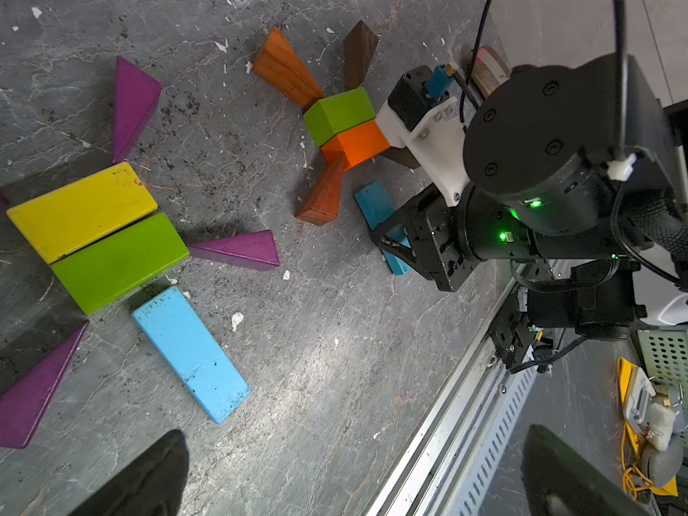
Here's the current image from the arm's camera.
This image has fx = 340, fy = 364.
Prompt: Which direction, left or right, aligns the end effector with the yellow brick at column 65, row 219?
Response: left

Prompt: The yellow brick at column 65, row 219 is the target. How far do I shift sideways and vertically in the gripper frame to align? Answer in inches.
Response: left 5.9, then up 1.0

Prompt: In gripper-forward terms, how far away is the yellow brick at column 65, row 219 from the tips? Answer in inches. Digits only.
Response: 4.1

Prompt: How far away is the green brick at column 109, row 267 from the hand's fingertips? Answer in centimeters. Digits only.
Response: 16.6

